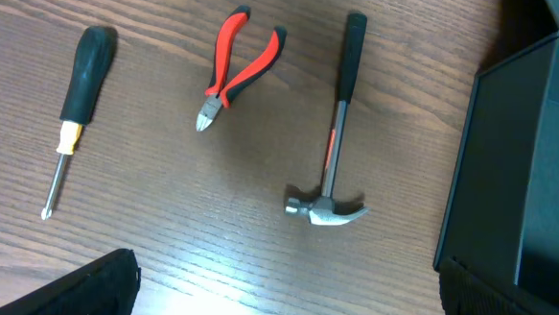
Measured from the camera, the farther of pixel (320, 279) and pixel (130, 279) is pixel (320, 279).
Pixel (33, 259) and pixel (387, 192) sit about 28.4 centimeters from each other.
distance from pixel (317, 247) to pixel (342, 85) is roughly 13.6 centimeters
Pixel (320, 279) and pixel (59, 1) are 31.4 centimeters apart.
From the viewpoint of this photo, pixel (317, 247) is 25.4 centimeters away.
Pixel (342, 85) has a depth from the camera of 26.1 centimeters.
The range from the camera to pixel (59, 1) is 26.2 centimeters.
